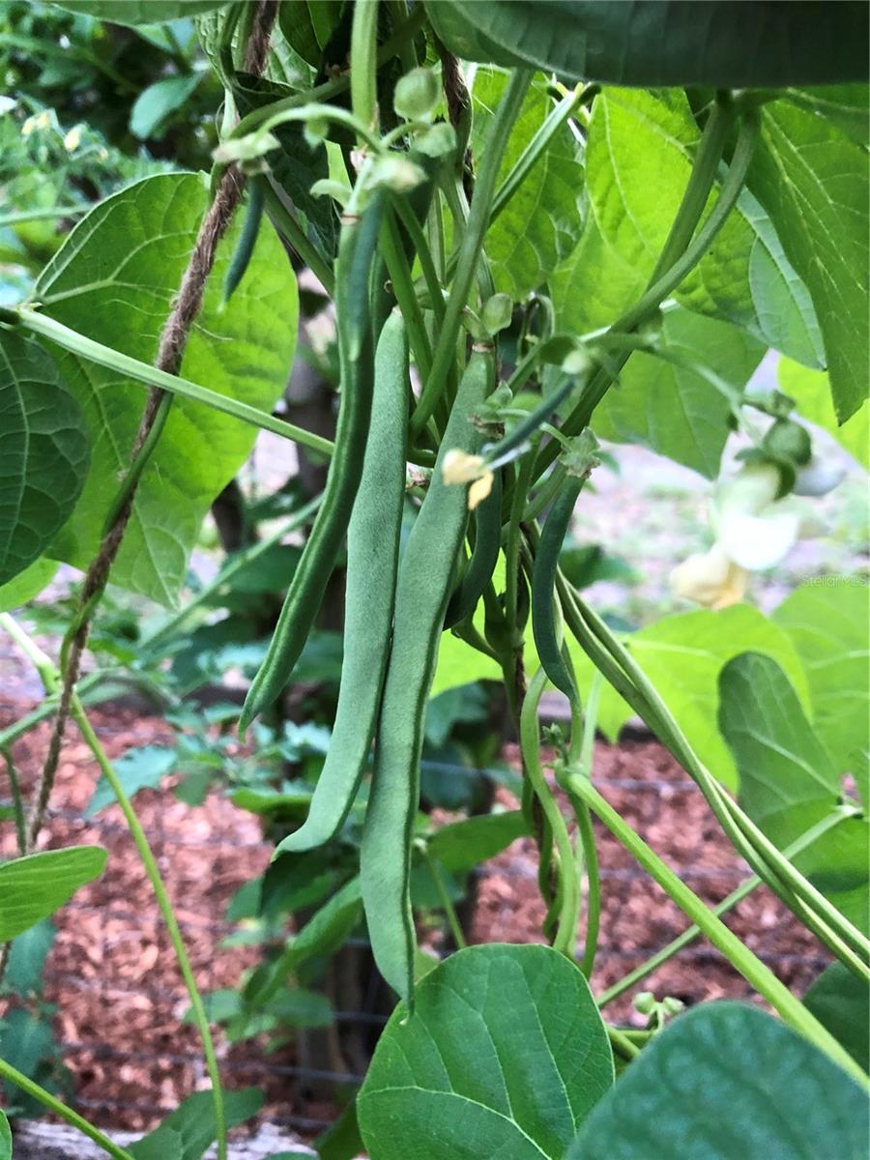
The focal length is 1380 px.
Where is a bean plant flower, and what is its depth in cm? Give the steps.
Position in the image: (740, 537)
Opposite edges: (696, 602), (782, 476)
Apparent size = sqrt((782 - 696)**2 + (602 - 476)**2) = 153 px
Actual size ~ 3.2 cm
Distance = focal length * actual size / apparent size = 1380 * 3.2 / 153 = 28.9 cm
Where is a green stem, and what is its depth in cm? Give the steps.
Position in the image: (681, 262)
Opposite edges: (538, 475), (754, 112)
Apparent size = sqrt((754 - 538)**2 + (475 - 112)**2) = 422 px
Actual size ~ 9.9 cm
Distance = focal length * actual size / apparent size = 1380 * 9.9 / 422 = 32.4 cm
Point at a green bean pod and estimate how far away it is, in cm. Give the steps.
Position in the image: (416, 691)
Opposite edges: (383, 974), (476, 353)
Apparent size = sqrt((476 - 383)**2 + (974 - 353)**2) = 628 px
Actual size ~ 14.6 cm
Distance = focal length * actual size / apparent size = 1380 * 14.6 / 628 = 32.1 cm
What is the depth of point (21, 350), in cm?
43.7
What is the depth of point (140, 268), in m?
0.478
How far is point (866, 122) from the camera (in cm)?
33.4
